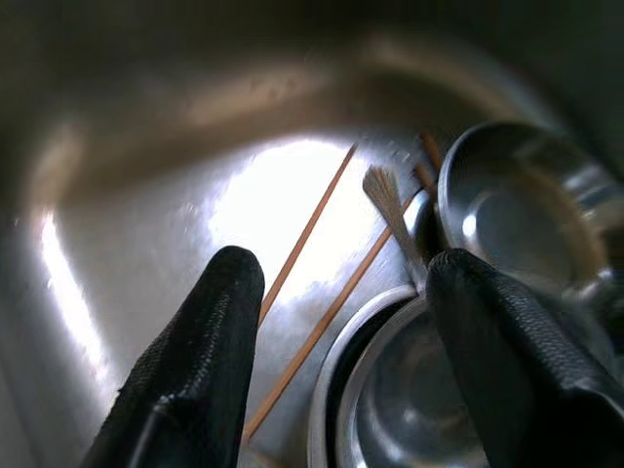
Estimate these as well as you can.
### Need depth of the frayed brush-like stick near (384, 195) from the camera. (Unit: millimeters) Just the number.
288

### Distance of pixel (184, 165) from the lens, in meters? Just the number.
0.262

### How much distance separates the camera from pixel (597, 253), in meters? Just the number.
0.290

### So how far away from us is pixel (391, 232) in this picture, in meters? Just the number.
0.278

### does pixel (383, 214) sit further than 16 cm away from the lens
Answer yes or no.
Yes

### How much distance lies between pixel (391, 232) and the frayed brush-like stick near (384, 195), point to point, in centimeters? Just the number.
2.9

